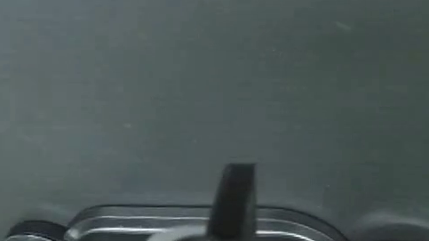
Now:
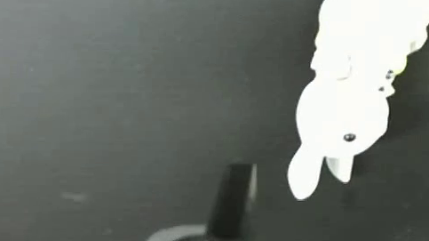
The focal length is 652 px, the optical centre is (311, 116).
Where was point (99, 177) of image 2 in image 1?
[363, 15]
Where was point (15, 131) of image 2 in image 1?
out of view
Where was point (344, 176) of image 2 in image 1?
out of view
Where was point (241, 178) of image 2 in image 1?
on the gripper
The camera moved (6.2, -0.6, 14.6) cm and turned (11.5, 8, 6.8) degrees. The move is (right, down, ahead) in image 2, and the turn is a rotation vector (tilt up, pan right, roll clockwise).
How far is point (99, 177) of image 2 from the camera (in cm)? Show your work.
Same point in image 1: (363, 15)
Lens distortion: small
Without the rotation = (363, 15) rotated by (-11.5, -8, -6.8) degrees = (267, 147)
Shift in x = 267 - 99 = 168 px
Pixels from centre = 267 - 311 = -44 px
Depth = (focal length * move right - pixels from centre * move ahead) / shift = (652 * 6.2 - (-44) * 14.6) / 168 = (4042.4 - (-642.4)) / 168 = 4684.8 / 168 = 27.9 cm
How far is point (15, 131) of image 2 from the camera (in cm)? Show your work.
Same point in image 1: out of view, so can't triangulate
Depth by eye ≈ 26.8 cm
